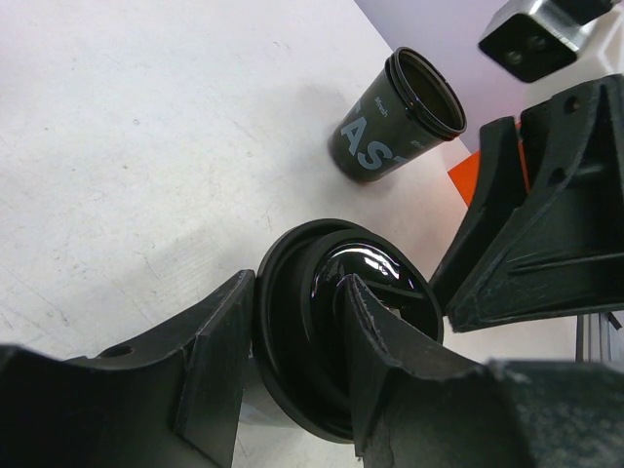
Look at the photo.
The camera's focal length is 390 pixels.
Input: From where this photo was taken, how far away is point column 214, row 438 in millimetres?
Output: About 89 millimeters.
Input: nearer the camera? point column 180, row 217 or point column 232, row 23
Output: Point column 180, row 217, I think.
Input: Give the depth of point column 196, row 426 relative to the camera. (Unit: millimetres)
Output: 76 millimeters or so.
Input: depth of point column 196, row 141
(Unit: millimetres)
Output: Around 265 millimeters.
